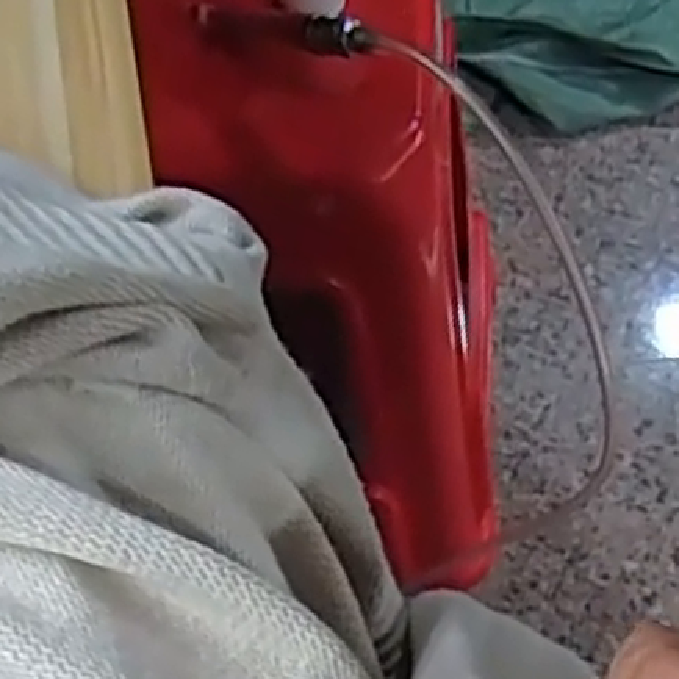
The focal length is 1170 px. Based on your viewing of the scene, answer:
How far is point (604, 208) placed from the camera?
1.336m

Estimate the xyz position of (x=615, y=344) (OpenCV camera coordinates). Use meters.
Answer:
(0.297, 0.006, 1.241)

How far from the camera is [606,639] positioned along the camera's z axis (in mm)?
1051

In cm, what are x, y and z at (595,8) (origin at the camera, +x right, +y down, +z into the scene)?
(32.4, -41.3, 149.9)

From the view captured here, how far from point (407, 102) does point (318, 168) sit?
0.096 meters

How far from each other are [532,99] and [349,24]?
0.760 metres

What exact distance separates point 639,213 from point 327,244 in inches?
26.27

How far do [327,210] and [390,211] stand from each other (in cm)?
4.1

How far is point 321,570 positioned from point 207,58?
49.5 cm

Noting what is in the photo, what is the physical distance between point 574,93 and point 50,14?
0.988 meters

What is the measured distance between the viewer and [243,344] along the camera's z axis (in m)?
0.383

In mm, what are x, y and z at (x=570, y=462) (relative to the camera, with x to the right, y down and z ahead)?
(234, 124, 1161)

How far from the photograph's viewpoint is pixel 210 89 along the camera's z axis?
77.6cm

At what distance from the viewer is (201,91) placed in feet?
2.543

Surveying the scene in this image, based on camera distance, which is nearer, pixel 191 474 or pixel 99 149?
pixel 191 474

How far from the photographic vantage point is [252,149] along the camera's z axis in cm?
74.8

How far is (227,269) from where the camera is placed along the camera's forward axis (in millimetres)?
380

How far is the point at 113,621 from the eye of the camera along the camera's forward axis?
0.280 m

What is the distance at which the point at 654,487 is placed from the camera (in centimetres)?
114.1
